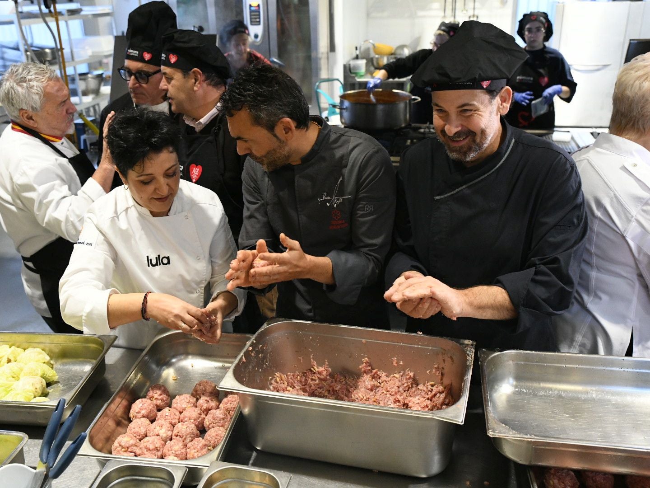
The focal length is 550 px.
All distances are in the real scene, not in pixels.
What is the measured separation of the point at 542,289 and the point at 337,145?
814 mm

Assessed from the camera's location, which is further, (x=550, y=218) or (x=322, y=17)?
(x=322, y=17)

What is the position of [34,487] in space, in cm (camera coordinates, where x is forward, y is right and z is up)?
(118, -62, -52)

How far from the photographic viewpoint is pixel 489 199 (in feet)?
5.70

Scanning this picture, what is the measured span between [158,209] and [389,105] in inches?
68.4

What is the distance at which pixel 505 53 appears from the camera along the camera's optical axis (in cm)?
161

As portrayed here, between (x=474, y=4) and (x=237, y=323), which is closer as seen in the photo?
(x=237, y=323)

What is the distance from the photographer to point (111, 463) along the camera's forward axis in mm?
1339

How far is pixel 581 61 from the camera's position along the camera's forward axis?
676cm

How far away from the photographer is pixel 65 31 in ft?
23.6

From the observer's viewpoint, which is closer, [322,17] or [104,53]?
[322,17]

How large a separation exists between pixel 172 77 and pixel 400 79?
10.1 feet

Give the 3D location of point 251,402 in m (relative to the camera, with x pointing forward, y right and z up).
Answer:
(1.42, -0.19, -0.41)

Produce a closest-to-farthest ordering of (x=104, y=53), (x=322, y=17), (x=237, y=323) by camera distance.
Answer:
(x=237, y=323), (x=322, y=17), (x=104, y=53)

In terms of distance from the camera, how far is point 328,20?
6.28 m

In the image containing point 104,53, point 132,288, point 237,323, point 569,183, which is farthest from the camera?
point 104,53

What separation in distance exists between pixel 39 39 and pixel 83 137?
4.94 ft

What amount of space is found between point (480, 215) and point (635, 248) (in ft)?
1.59

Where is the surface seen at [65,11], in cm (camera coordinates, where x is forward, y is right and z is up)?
(622, -295, 264)

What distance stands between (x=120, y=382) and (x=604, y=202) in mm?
1666

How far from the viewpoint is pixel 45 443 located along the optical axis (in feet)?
3.88

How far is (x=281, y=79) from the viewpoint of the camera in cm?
181

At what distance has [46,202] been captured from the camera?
7.96 ft
